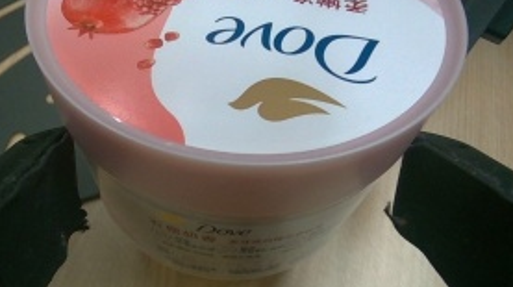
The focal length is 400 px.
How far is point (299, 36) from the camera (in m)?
0.074
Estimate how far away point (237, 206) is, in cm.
7.0
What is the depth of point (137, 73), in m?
0.069
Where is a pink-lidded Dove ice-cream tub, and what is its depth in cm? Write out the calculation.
Location: (250, 54)
Edges: (54, 96), (443, 96)
Apparent size = 443 - 54 = 389 px
Actual size ≈ 6.6 cm
Depth = focal length * actual size / apparent size = 400 * 6.6 / 389 = 6.8 cm
